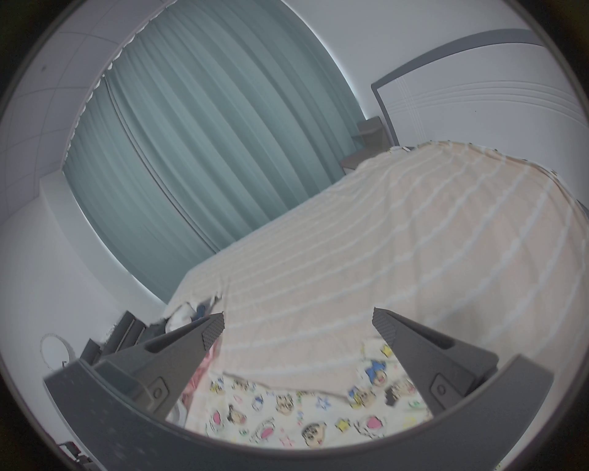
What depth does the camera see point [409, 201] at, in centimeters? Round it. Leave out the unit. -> 37
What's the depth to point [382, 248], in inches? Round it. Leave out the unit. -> 15
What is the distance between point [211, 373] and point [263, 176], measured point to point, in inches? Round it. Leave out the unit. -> 48
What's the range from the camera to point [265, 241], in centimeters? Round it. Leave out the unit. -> 86
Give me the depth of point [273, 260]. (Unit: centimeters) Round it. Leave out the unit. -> 66
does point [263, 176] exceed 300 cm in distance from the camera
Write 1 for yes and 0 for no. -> 0
